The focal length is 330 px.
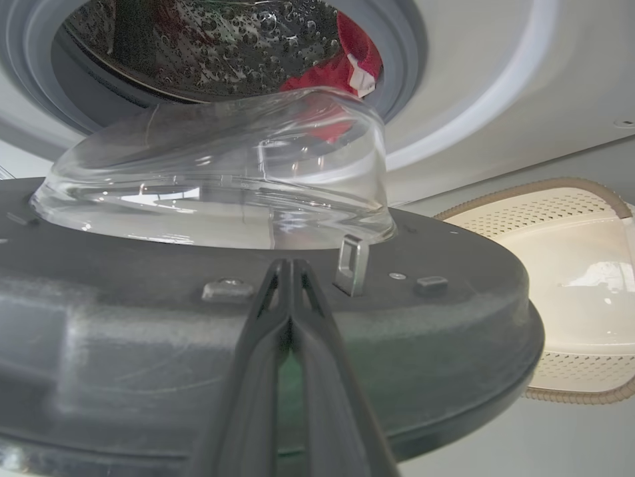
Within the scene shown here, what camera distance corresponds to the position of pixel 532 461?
0.441 metres

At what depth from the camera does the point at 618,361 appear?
14.82 inches

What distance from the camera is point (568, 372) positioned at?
1.357ft

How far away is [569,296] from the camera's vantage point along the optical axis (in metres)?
0.403
